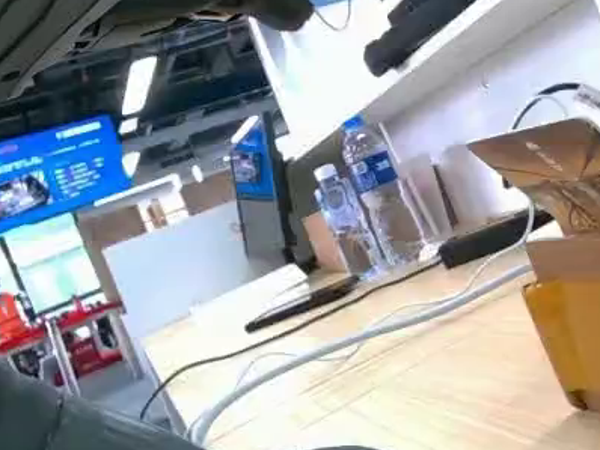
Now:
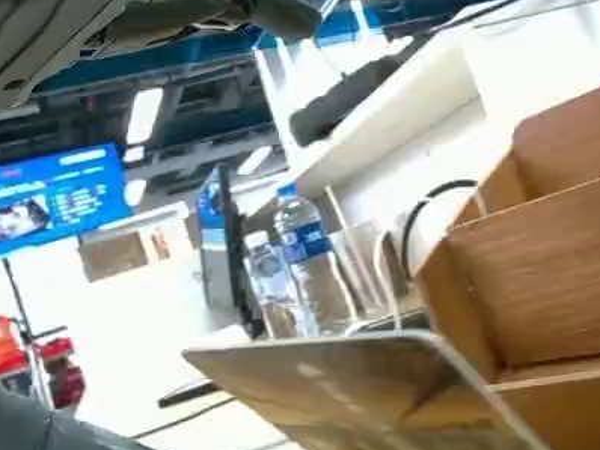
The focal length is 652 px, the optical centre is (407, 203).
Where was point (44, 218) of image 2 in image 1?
[44, 194]
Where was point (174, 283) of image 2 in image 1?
[212, 235]
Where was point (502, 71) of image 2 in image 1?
out of view
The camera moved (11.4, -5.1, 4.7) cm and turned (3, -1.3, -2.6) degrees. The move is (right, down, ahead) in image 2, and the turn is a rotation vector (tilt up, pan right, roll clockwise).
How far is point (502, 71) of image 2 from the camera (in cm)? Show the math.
Match in image 1: out of view, so can't triangulate
Estimated depth ≈ 47.8 cm
